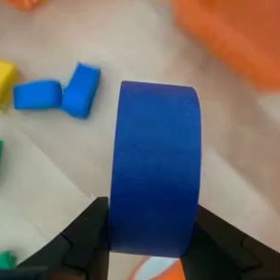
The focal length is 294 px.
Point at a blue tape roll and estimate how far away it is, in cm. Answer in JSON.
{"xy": [157, 167], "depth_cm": 8.0}
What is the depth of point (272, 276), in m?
0.054
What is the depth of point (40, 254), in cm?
6.4
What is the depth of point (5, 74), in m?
0.213
